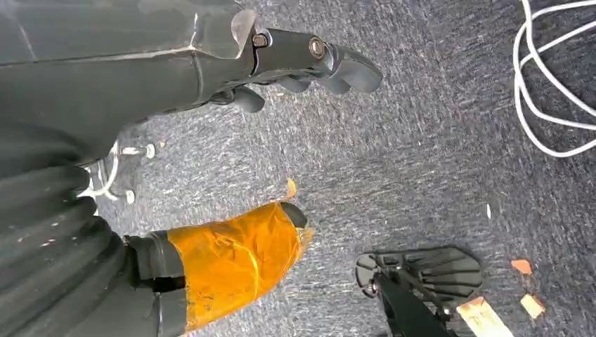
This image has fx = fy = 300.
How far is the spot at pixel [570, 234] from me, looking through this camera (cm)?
About 48.4 cm from the camera.
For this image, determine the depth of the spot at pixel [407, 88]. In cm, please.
It's about 59.7 cm away.
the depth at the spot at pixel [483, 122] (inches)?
The camera is 21.1 in from the spot at pixel [483, 122].
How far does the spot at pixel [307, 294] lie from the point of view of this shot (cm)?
Its depth is about 73.2 cm.
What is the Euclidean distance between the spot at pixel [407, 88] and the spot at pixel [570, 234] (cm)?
It comes to 36.9 cm.
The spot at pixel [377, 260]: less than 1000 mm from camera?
Yep
